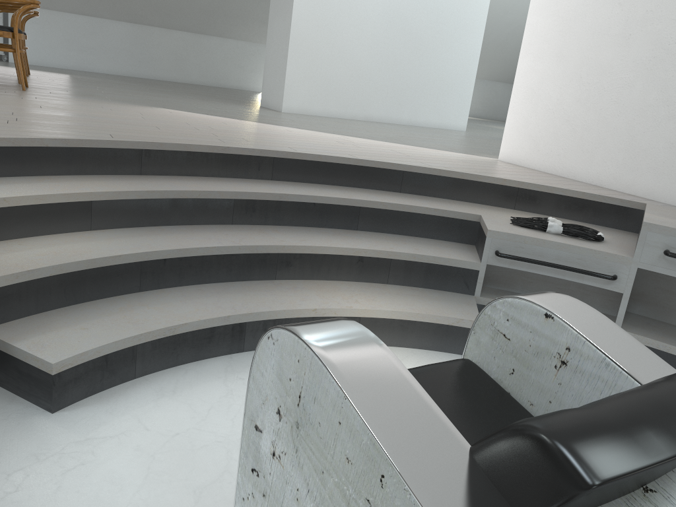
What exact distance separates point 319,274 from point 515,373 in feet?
4.79

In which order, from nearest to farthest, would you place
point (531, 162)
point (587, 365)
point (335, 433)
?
point (335, 433)
point (587, 365)
point (531, 162)

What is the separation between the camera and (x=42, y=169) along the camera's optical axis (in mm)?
2675

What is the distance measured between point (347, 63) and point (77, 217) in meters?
4.83

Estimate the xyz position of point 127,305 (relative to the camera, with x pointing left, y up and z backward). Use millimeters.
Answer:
(817, -271, -2266)

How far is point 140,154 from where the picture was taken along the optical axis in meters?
2.96

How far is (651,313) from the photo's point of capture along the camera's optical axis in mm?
2964

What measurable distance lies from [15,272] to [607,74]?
344 centimetres

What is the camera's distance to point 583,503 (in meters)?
0.80

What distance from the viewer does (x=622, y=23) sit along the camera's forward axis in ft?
11.7

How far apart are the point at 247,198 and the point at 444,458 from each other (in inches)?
87.8

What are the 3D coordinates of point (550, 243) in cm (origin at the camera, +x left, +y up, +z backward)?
(-102, -3, -280)

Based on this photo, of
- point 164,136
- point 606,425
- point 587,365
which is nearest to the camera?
point 606,425

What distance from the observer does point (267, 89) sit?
696 cm

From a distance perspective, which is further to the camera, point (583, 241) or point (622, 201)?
point (622, 201)

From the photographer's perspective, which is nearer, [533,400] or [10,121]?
[533,400]

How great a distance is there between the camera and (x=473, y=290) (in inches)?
115

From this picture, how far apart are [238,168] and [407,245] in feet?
3.39

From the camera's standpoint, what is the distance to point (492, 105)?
47.3 ft

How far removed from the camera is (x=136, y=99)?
18.2 ft

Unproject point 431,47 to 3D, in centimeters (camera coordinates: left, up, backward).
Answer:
(-115, 232, -722)

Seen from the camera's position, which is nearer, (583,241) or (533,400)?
(533,400)

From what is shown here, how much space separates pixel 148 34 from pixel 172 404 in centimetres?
979
